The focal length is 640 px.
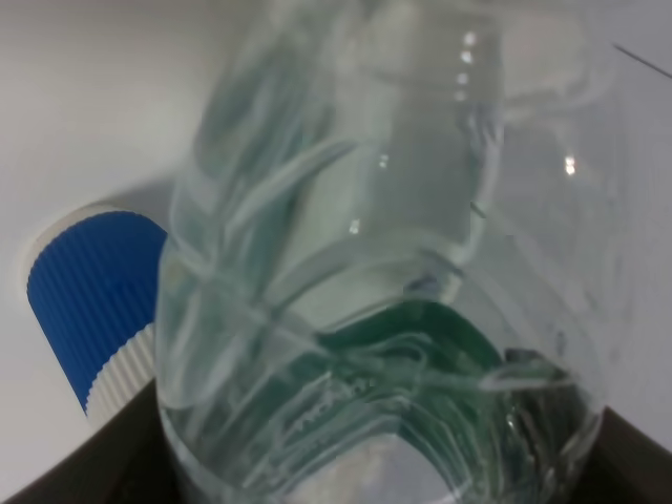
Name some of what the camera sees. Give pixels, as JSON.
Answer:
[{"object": "clear ribbed bottle", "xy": [379, 263]}, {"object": "blue band", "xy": [96, 303]}]

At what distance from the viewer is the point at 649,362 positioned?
0.370 meters

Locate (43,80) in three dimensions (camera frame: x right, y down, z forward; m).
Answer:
(-0.087, -0.051, 0.192)

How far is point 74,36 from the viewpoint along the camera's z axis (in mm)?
186

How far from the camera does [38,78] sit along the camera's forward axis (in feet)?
0.624

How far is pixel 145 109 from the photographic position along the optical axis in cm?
22.1

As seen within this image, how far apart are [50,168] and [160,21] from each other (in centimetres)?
6.0

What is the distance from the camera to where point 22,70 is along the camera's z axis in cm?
18.6

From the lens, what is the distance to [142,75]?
210mm

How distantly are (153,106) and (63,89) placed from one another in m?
0.032

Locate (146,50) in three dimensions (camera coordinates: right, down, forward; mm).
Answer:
(-61, -64, 205)

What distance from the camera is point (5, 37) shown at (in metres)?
0.175

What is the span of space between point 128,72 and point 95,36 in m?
0.018

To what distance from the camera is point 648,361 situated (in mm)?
369

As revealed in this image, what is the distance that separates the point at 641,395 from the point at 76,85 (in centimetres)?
33.6
